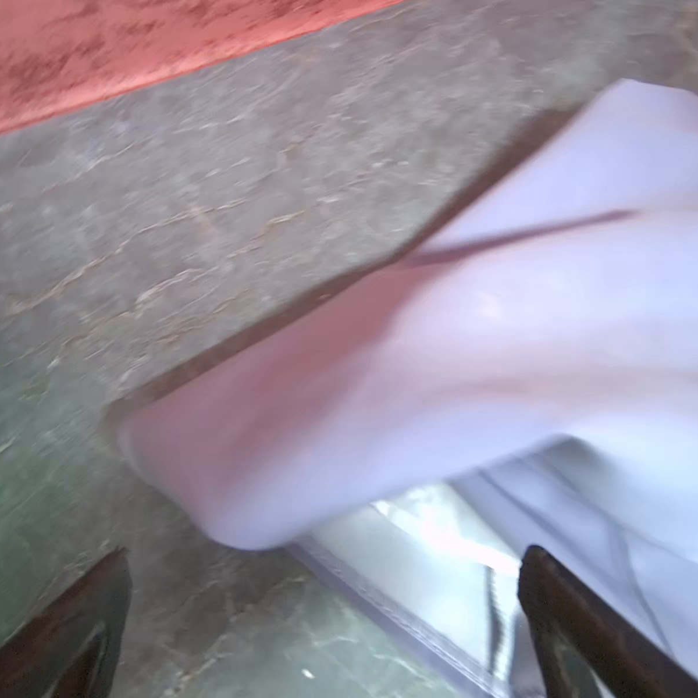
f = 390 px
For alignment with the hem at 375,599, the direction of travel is right.
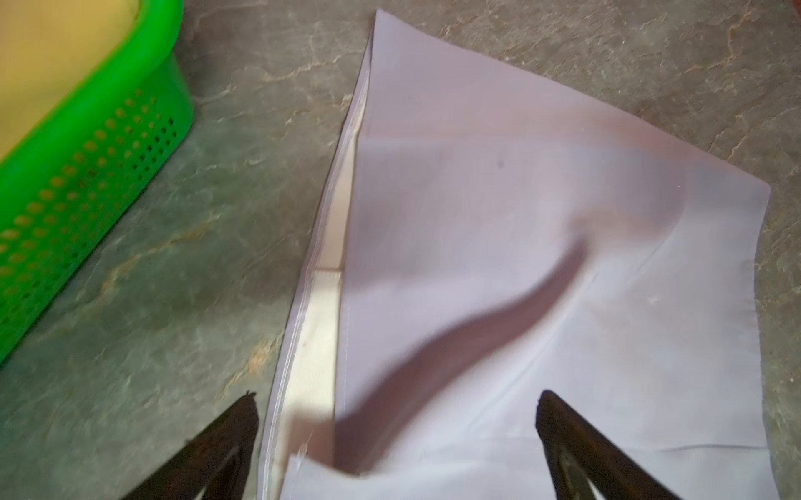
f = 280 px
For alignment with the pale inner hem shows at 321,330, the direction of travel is left.
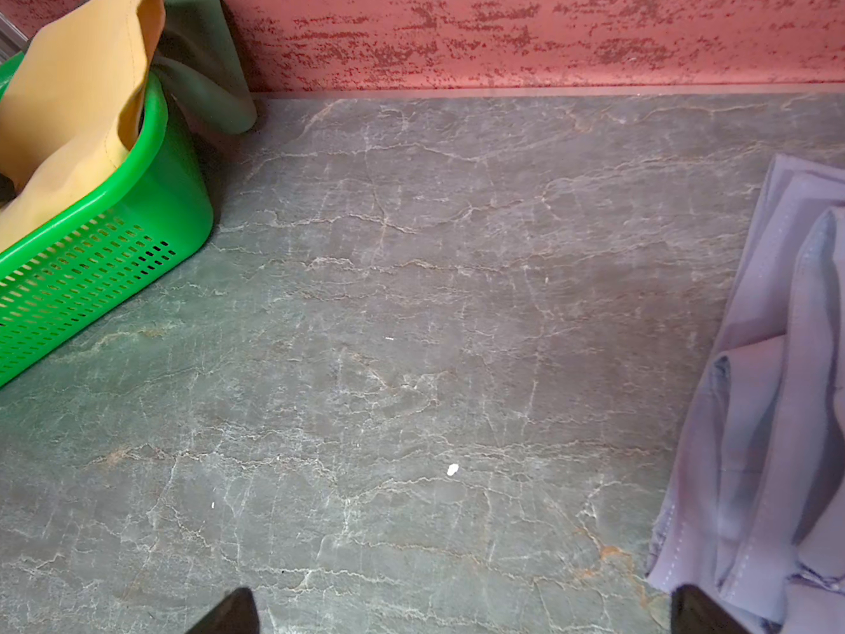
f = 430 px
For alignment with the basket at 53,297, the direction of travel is left.
